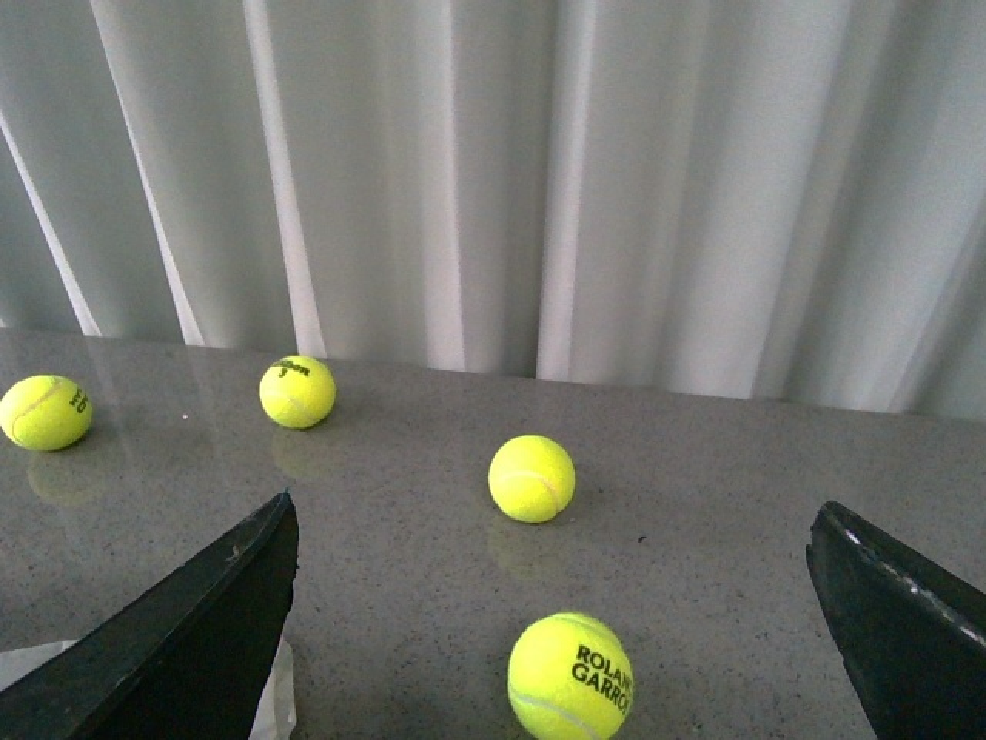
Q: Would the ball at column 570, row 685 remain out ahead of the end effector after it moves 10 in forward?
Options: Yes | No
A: No
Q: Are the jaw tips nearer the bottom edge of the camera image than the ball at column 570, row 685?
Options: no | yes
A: no
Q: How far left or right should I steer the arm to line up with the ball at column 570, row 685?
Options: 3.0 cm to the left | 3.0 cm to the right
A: 3.0 cm to the right
